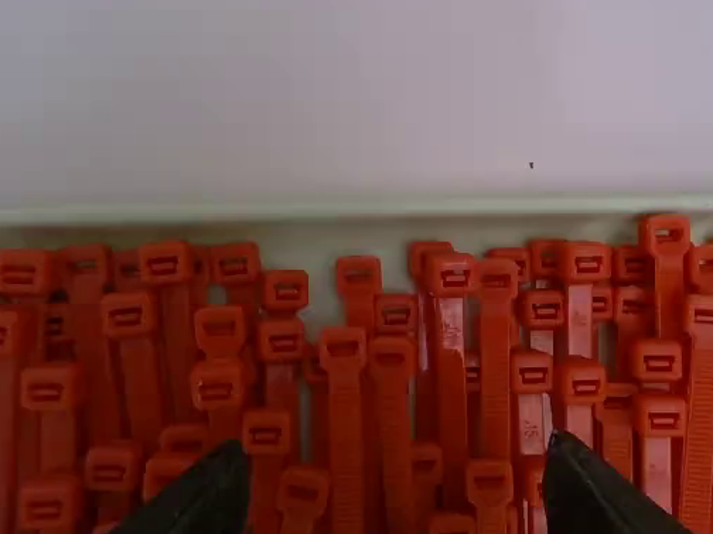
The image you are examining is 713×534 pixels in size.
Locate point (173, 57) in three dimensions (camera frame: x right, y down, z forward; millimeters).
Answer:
(-40, -47, 124)

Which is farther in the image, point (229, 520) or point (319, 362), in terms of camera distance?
point (319, 362)

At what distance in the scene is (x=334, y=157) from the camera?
125mm

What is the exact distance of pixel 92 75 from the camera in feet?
0.40

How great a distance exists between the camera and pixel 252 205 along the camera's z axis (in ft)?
0.37

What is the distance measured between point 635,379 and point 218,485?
8.4cm

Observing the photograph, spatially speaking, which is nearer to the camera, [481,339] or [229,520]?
[229,520]

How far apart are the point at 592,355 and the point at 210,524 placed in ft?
0.27

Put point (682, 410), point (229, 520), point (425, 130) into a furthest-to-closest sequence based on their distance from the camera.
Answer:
point (425, 130) > point (682, 410) > point (229, 520)

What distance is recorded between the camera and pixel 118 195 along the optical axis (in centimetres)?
12.1

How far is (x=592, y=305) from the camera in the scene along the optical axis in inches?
4.56

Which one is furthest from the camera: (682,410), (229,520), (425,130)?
(425,130)

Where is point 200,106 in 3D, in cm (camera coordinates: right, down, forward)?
(-3.4, -3.5, 12.4)

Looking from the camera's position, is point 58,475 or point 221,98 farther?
point 221,98

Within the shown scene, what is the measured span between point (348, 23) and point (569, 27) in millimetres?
54

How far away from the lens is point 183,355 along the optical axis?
0.11 metres

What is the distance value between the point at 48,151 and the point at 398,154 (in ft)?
0.25

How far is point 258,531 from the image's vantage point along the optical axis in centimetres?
10.8

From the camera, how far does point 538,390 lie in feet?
0.37

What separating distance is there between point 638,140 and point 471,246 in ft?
0.17

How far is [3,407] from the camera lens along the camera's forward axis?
0.10m

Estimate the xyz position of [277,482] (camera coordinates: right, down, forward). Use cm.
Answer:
(-1.5, 4.2, 10.8)

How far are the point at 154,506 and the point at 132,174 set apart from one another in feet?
0.25
